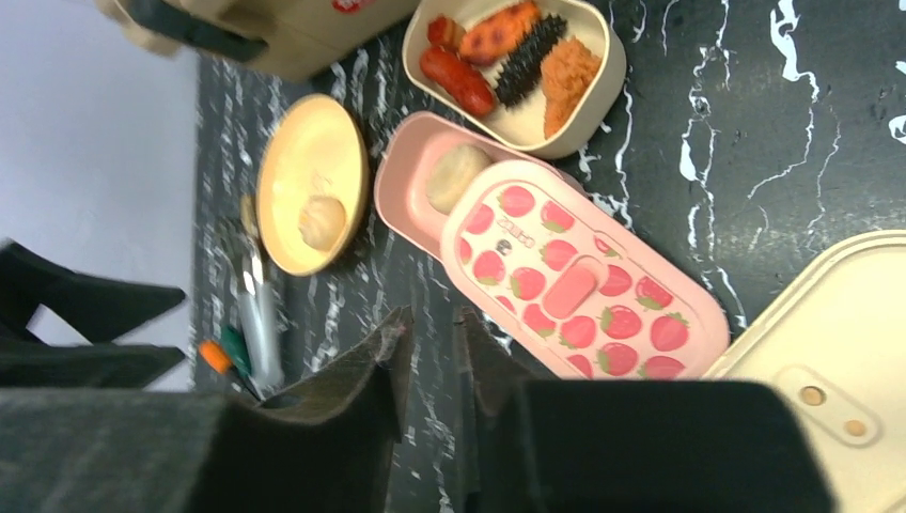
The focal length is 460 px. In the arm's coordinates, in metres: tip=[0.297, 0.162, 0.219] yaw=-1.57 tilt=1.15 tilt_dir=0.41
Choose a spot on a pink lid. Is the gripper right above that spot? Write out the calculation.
Pink lid: at (590, 298)
Where the gripper would land: (628, 314)
Error right in the image ≈ -0.020 m
Error up in the image ≈ 0.010 m
Image right, in the arm's axes = (cos(yaw), sin(yaw)) = (cos(-1.57), sin(-1.57)) = (0.001, -1.000)
Image up, in the arm's axes = (-sin(yaw), cos(yaw)) = (1.000, 0.001)
Move = error right * image right + error up * image up = -0.020 * (0.001, -1.000) + 0.010 * (1.000, 0.001) = (0.010, 0.020) m
New position = tip + move = (0.297, 0.162) + (0.010, 0.020) = (0.307, 0.182) m
Length of the move = sqrt(0.010^2 + 0.020^2) = 0.022 m
Lined up (within 0.02 m)? 0.022 >= 0.02, so no
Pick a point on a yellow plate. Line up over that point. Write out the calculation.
Yellow plate: at (315, 165)
Where the gripper would land: (628, 314)
Error right in the image ≈ -0.361 m
Error up in the image ≈ 0.177 m
Image right, in the arm's axes = (cos(yaw), sin(yaw)) = (cos(-1.57), sin(-1.57)) = (0.001, -1.000)
Image up, in the arm's axes = (-sin(yaw), cos(yaw)) = (1.000, 0.001)
Move = error right * image right + error up * image up = -0.361 * (0.001, -1.000) + 0.177 * (1.000, 0.001) = (0.177, 0.361) m
New position = tip + move = (0.297, 0.162) + (0.177, 0.361) = (0.474, 0.523) m
Length of the move = sqrt(0.177^2 + 0.361^2) = 0.402 m
Lined up already (within 0.02 m)? 0.402 >= 0.02, so no
